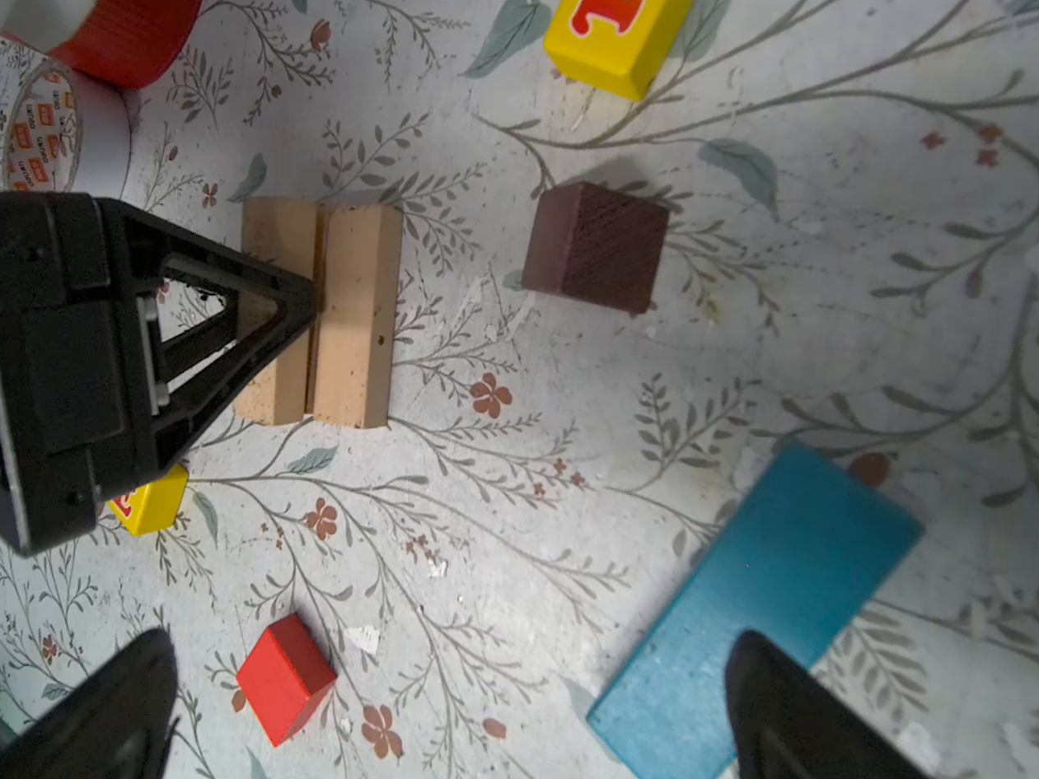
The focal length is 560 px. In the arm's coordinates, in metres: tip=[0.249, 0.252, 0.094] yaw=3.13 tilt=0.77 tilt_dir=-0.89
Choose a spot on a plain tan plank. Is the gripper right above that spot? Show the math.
Plain tan plank: pixel (362, 227)
Where the gripper would land: (593, 551)
Offset right in the image ≈ -0.075 m
Offset up in the image ≈ 0.100 m
Image right, in the arm's axes = (cos(yaw), sin(yaw)) = (cos(3.13), sin(3.13)) = (-1.000, 0.012)
Image up, in the arm's axes = (-sin(yaw), cos(yaw)) = (-0.012, -1.000)
Move = offset right · image right + offset up · image up = -0.075 · (-1.000, 0.012) + 0.100 · (-0.012, -1.000) = (0.074, -0.101) m
New position = tip + move = (0.249, 0.252) + (0.074, -0.101) = (0.323, 0.151) m
Distance to move = √(0.074² + (-0.101)²) = 0.125 m
Lined up (within 0.02 m)? 0.125 ≥ 0.02, so no
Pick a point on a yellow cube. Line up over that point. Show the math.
Yellow cube: pixel (615, 29)
Where the gripper would land: (593, 551)
Offset right in the image ≈ 0.016 m
Offset up in the image ≈ 0.135 m
Image right, in the arm's axes = (cos(yaw), sin(yaw)) = (cos(3.13), sin(3.13)) = (-1.000, 0.012)
Image up, in the arm's axes = (-sin(yaw), cos(yaw)) = (-0.012, -1.000)
Move = offset right · image right + offset up · image up = 0.016 · (-1.000, 0.012) + 0.135 · (-0.012, -1.000) = (-0.018, -0.135) m
New position = tip + move = (0.249, 0.252) + (-0.018, -0.135) = (0.231, 0.117) m
Distance to move = √((-0.018)² + (-0.135)²) = 0.136 m
Lined up already (within 0.02 m)? 0.136 ≥ 0.02, so no
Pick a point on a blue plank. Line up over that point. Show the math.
Blue plank: pixel (812, 543)
Where the gripper would land: (593, 551)
Offset right in the image ≈ 0.055 m
Offset up in the image ≈ 0.012 m
Image right, in the arm's axes = (cos(yaw), sin(yaw)) = (cos(3.13), sin(3.13)) = (-1.000, 0.012)
Image up, in the arm's axes = (-sin(yaw), cos(yaw)) = (-0.012, -1.000)
Move = offset right · image right + offset up · image up = 0.055 · (-1.000, 0.012) + 0.012 · (-0.012, -1.000) = (-0.055, -0.011) m
New position = tip + move = (0.249, 0.252) + (-0.055, -0.011) = (0.194, 0.241) m
Distance to move = √((-0.055)² + (-0.011)²) = 0.056 m
Lined up already (within 0.02 m)? 0.056 ≥ 0.02, so no
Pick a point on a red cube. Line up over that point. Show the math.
Red cube: pixel (285, 677)
Where the gripper would land: (593, 551)
Offset right in the image ≈ -0.114 m
Offset up in the image ≈ -0.053 m
Image right, in the arm's axes = (cos(yaw), sin(yaw)) = (cos(3.13), sin(3.13)) = (-1.000, 0.012)
Image up, in the arm's axes = (-sin(yaw), cos(yaw)) = (-0.012, -1.000)
Move = offset right · image right + offset up · image up = -0.114 · (-1.000, 0.012) + (-0.053) · (-0.012, -1.000) = (0.115, 0.052) m
New position = tip + move = (0.249, 0.252) + (0.115, 0.052) = (0.364, 0.304) m
Distance to move = √(0.115² + 0.052²) = 0.126 m
Lined up already (within 0.02 m)? 0.126 ≥ 0.02, so no
